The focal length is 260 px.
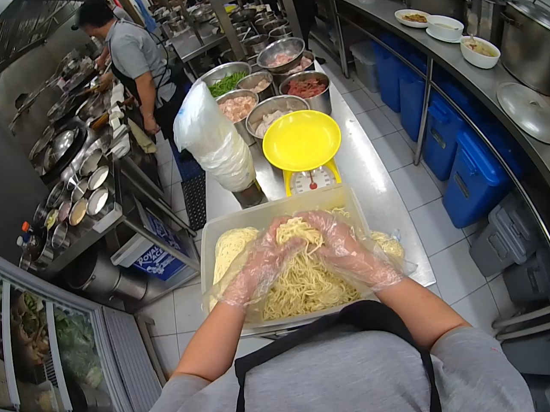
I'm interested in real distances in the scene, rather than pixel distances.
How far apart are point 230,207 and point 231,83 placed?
60.4 cm

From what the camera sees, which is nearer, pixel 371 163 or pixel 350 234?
pixel 350 234

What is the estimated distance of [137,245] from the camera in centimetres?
109.9

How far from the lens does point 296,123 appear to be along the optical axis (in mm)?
523

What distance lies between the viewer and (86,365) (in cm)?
79.3

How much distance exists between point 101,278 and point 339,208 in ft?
4.075

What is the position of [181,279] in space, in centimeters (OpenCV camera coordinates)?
(-57.5, 46.0, 152.0)

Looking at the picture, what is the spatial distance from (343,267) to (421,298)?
0.441 ft

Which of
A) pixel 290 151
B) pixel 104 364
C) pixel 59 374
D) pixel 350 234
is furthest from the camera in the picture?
pixel 104 364

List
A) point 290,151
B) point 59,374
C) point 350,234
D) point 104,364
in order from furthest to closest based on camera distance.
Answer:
point 104,364
point 59,374
point 290,151
point 350,234

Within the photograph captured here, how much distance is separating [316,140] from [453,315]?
408 millimetres

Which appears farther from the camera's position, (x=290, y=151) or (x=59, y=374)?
(x=59, y=374)

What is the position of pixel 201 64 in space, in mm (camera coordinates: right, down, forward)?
(-604, -1179, 1897)

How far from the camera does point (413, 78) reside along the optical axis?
1.189 m

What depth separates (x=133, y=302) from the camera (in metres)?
1.537

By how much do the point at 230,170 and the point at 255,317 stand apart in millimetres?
289

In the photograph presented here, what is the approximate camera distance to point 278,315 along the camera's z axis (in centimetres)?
46.3

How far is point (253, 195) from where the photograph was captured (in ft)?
2.183

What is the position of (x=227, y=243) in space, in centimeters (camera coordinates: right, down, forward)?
(-9.6, 7.7, 53.3)

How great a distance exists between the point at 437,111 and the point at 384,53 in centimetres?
60.8

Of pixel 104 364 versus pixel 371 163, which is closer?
pixel 371 163

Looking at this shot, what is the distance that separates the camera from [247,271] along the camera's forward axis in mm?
405

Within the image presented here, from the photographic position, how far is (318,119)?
0.513m
